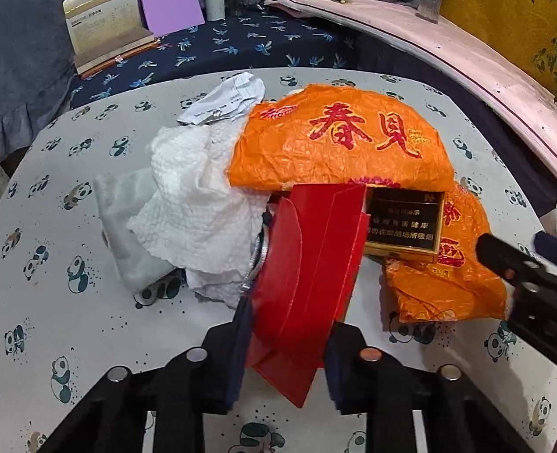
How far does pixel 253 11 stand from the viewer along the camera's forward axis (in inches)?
27.59

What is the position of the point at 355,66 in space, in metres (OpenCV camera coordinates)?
(0.223, -0.470, 0.669)

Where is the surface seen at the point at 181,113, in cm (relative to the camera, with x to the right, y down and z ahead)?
(-11.1, -13.0, 27.5)

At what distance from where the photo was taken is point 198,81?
1.053ft

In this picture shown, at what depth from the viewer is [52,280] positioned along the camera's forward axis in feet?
0.52

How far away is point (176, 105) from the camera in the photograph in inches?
11.28

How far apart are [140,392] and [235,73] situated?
1.235 feet

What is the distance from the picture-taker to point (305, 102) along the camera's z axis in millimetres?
152

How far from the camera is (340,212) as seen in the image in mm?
95

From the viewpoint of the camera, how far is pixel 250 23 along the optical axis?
61.5cm

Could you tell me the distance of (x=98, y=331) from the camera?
0.14 metres

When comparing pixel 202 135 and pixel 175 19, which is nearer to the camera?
pixel 202 135

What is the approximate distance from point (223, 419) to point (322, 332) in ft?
0.29

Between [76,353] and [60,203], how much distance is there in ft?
0.51

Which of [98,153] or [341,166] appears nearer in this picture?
[341,166]

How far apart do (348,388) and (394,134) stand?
0.450ft

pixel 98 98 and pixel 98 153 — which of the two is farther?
pixel 98 98

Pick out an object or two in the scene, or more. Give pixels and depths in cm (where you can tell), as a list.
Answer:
- open book [106,22]
- red carton [308,264]: 9.9 cm
- pink ledge [479,71]: 33.3 cm
- purple card [170,1]
- black-and-gold cigarette box [405,224]: 16.1 cm
- panda-print table [41,221]
